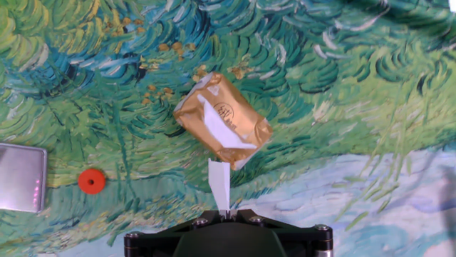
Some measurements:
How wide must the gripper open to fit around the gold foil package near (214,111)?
roughly 92 millimeters
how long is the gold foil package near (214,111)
roughly 132 millimeters
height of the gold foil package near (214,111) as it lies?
roughly 84 millimeters
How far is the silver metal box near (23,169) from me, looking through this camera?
roughly 498 millimeters
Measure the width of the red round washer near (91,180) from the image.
roughly 42 millimeters
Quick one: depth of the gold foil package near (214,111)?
roughly 438 millimeters
